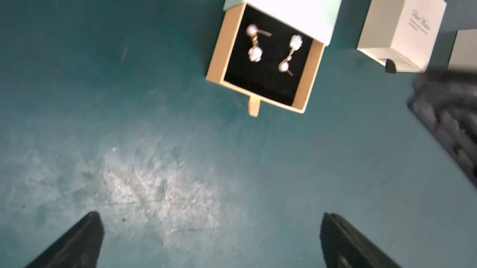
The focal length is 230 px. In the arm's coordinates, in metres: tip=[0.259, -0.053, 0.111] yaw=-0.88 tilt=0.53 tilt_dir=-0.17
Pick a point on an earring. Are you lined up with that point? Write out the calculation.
Earring: at (255, 51)
Spot straight below the gripper: (164, 150)
Offset right in the image ~ 0.067 m
Offset up in the image ~ 0.075 m
Image right, in the arm's axes = (cos(yaw), sin(yaw)) = (cos(-0.88), sin(-0.88)) = (0.637, -0.771)
Image up, in the arm's axes = (-sin(yaw), cos(yaw)) = (0.771, 0.637)
Move = offset right * image right + offset up * image up = 0.067 * (0.637, -0.771) + 0.075 * (0.771, 0.637) = (0.101, -0.004) m
New position = tip + move = (0.259, -0.053) + (0.101, -0.004) = (0.360, -0.057) m
Distance to move = sqrt(0.101**2 + (-0.004)**2) = 0.101 m
Lined up (within 0.02 m)? 0.101 >= 0.02, so no
